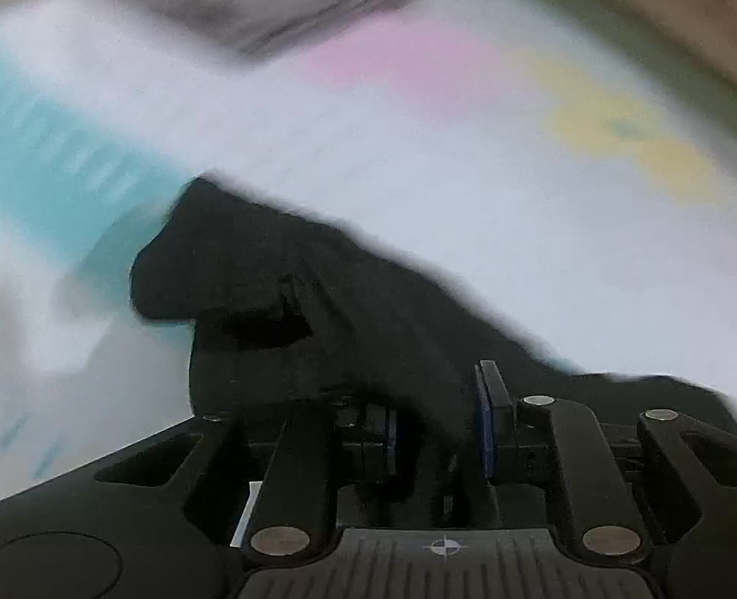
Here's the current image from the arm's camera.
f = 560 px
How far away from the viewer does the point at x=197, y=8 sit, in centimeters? 40.8 centimeters.
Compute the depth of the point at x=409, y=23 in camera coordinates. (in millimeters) 581 millimeters.
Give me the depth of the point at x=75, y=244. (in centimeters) 25.4 centimeters.
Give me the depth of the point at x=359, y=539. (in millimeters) 67 millimeters.
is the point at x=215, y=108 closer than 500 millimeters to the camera Yes.
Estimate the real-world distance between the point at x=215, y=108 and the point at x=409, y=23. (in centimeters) 32.1 centimeters.
